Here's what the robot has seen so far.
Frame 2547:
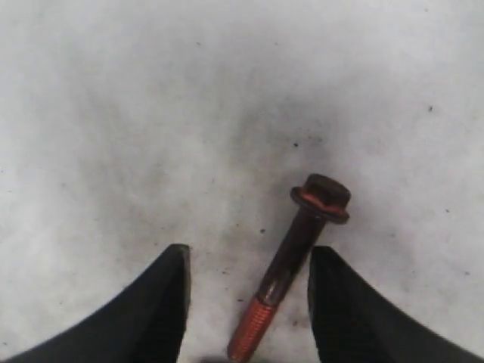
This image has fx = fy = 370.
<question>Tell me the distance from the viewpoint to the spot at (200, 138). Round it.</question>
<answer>14 cm</answer>
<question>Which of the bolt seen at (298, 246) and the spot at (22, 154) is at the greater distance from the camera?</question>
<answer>The spot at (22, 154)</answer>
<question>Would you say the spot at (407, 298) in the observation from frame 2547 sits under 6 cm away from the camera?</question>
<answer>No</answer>
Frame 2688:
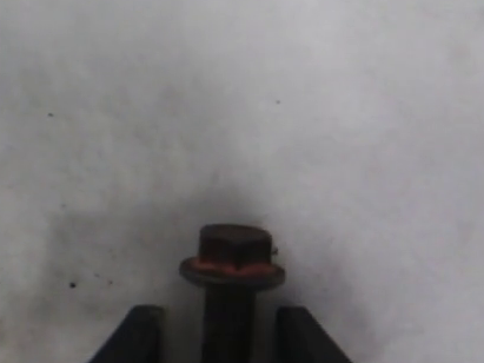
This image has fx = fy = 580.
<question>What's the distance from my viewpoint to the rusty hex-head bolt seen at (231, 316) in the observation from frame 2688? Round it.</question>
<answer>11 cm</answer>
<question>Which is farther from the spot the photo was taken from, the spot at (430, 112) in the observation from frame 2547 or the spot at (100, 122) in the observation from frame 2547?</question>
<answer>The spot at (100, 122) in the observation from frame 2547</answer>
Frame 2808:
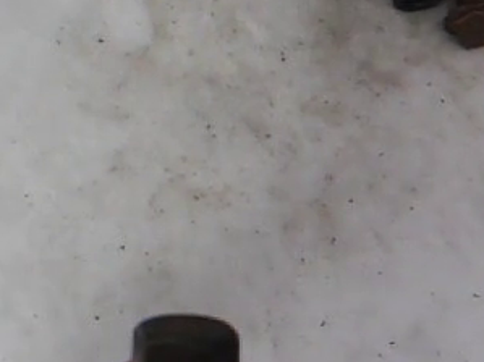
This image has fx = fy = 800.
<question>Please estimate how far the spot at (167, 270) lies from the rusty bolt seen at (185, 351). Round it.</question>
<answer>16 cm</answer>
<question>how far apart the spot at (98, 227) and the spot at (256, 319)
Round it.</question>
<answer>6 cm</answer>
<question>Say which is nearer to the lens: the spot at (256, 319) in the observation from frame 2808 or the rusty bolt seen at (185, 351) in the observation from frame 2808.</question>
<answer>The rusty bolt seen at (185, 351) in the observation from frame 2808</answer>
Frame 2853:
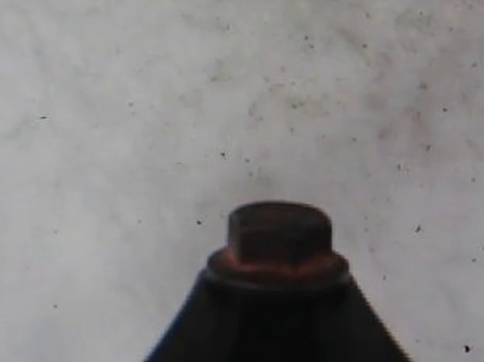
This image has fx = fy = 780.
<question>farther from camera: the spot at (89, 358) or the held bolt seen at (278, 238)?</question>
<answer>The spot at (89, 358)</answer>
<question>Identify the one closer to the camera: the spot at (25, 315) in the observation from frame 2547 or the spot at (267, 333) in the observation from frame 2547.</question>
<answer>The spot at (267, 333) in the observation from frame 2547</answer>
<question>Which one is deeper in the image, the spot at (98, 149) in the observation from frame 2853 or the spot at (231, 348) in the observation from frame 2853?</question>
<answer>The spot at (98, 149) in the observation from frame 2853</answer>
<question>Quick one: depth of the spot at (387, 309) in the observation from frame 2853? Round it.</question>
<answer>26 cm</answer>
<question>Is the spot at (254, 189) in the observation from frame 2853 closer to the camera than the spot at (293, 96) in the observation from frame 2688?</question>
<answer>No</answer>
